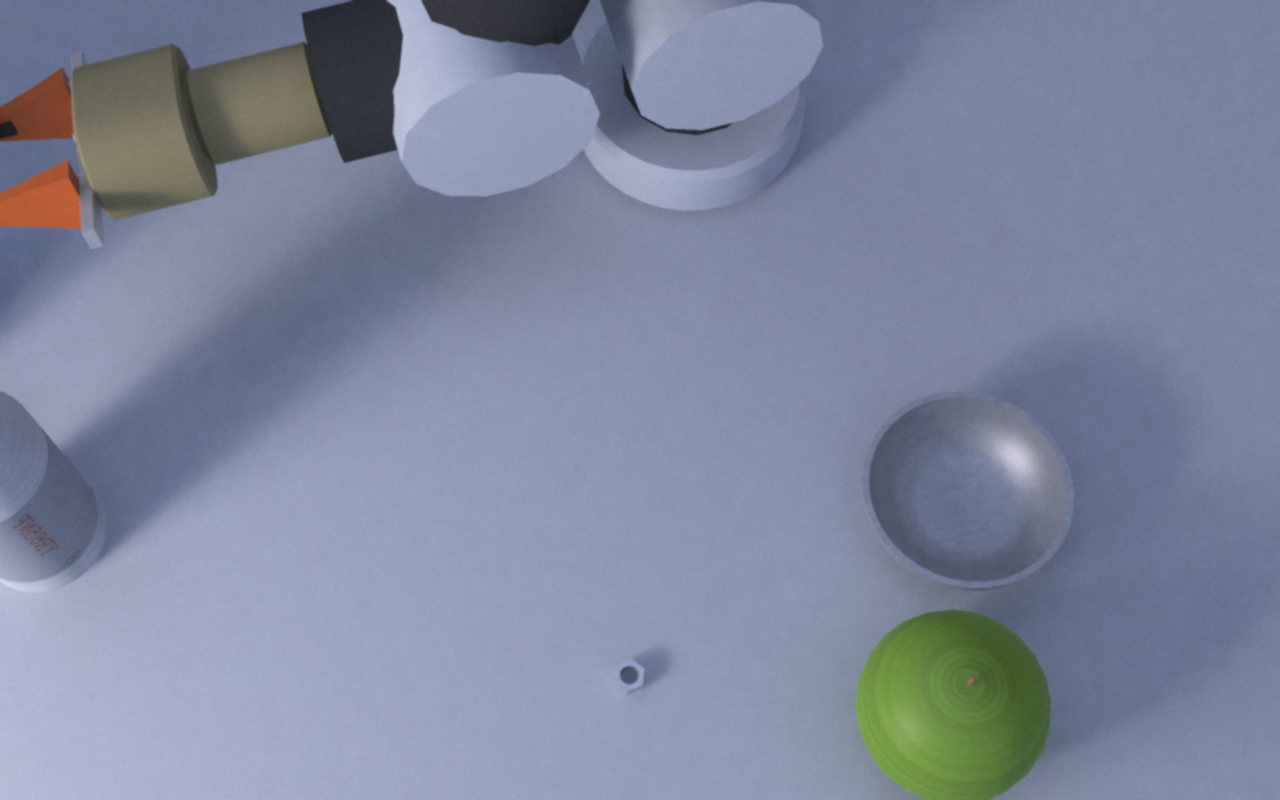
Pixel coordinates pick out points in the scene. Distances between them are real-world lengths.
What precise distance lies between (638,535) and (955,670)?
0.169m

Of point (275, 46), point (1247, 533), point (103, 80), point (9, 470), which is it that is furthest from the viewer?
point (275, 46)

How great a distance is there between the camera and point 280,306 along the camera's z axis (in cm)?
79.6

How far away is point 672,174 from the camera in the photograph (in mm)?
791

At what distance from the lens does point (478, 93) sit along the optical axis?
0.678 meters

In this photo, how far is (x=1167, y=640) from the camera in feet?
2.390

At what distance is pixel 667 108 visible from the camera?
2.434 ft

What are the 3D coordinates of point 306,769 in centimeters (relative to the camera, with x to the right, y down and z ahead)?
(-14.6, 16.1, 70.2)

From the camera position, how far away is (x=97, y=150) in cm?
68.6

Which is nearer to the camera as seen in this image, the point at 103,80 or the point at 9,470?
the point at 9,470

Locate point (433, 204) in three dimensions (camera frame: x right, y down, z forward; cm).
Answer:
(-10.6, -10.0, 82.1)

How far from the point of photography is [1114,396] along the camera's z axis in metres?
0.779

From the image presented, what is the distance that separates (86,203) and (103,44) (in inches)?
8.18

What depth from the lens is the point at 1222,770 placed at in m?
0.704

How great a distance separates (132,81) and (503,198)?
0.650 feet

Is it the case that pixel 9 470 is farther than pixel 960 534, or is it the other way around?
pixel 960 534

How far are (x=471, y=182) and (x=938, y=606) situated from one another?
28.9cm
